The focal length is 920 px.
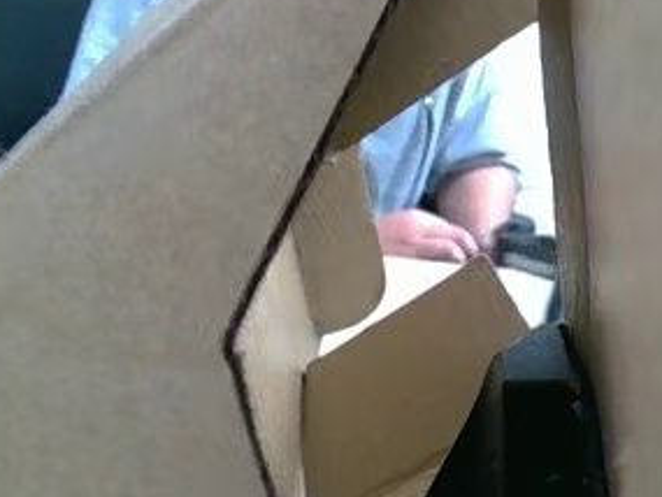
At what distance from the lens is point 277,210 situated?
5.8 centimetres

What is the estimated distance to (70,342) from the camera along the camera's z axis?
0.201ft

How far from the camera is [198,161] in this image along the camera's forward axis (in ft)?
0.192

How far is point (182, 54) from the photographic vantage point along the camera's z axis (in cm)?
5.9

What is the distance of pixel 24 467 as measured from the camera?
62 mm

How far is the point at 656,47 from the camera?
0.208ft

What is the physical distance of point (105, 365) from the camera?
0.061m

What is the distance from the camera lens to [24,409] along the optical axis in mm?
62
